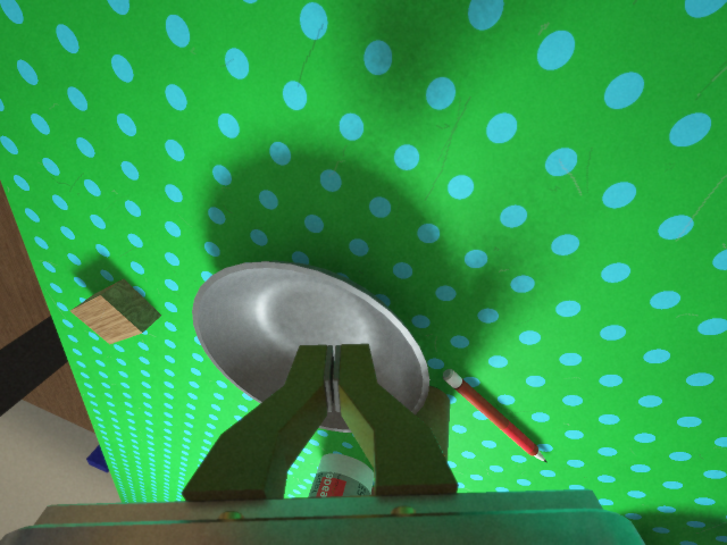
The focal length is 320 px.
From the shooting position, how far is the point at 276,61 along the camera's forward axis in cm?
10.9

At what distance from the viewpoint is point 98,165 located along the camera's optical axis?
156 mm

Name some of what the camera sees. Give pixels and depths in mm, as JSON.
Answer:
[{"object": "bowl", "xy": [294, 313], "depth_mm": 177}, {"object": "pen", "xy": [492, 413], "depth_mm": 181}, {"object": "block", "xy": [117, 312], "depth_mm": 200}]

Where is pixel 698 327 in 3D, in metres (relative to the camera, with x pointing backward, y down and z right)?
(-0.126, 0.022, 0.133)

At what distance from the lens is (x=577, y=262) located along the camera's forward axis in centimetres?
12.4

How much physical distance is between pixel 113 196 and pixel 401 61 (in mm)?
159

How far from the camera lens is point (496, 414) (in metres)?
0.182

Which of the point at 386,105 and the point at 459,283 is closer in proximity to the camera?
the point at 386,105

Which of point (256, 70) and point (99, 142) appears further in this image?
point (99, 142)

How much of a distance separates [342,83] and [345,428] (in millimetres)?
177

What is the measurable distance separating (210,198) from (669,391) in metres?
0.233

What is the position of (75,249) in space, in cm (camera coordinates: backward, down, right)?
(-20.1, -1.5, -18.2)

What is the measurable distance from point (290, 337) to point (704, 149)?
0.190m

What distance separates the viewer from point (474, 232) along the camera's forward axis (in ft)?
0.417

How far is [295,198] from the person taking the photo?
0.139m

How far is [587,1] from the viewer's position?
0.082 metres

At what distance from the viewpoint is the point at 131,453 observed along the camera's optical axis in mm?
448

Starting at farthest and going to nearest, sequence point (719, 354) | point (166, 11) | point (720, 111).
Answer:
1. point (719, 354)
2. point (166, 11)
3. point (720, 111)
